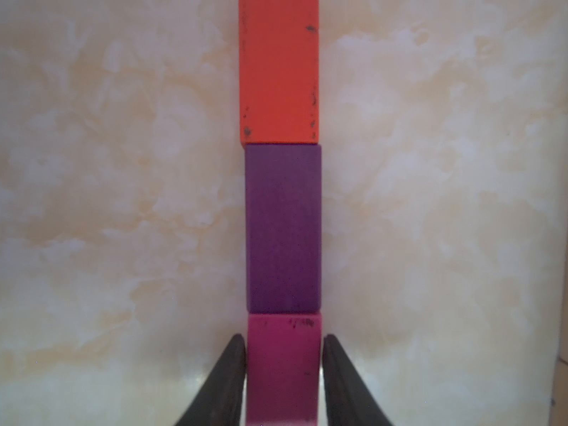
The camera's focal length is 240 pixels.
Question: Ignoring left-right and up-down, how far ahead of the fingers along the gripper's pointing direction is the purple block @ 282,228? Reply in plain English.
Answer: Approx. 1.4 centimeters.

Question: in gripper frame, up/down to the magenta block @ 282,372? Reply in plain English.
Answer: 0.2 centimeters down.

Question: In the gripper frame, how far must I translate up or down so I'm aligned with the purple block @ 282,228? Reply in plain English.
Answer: Should be 4.2 centimeters up.

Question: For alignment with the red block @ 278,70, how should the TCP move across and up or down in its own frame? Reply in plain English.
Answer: The gripper should go 0.2 centimeters left and 9.2 centimeters up.

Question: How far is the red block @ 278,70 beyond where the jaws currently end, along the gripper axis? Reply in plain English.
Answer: Still 3.7 centimeters.

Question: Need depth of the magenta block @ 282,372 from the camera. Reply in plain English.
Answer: About 8.8 centimeters.

